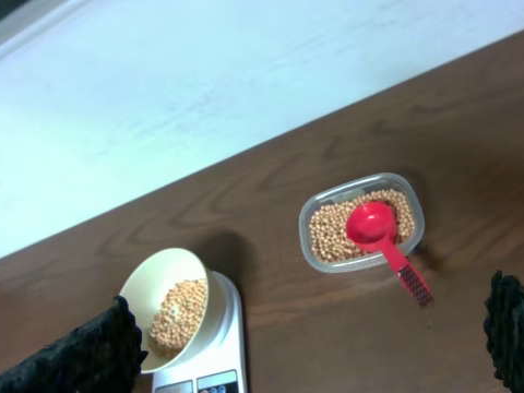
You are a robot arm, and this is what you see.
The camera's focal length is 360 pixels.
In order to align with the red plastic scoop, should the arm translate left or right?
Right.
What's the forward offset of the red plastic scoop from the fingertips along the tool axis? A rough figure will do. Spell it out.
Thirty-four centimetres.
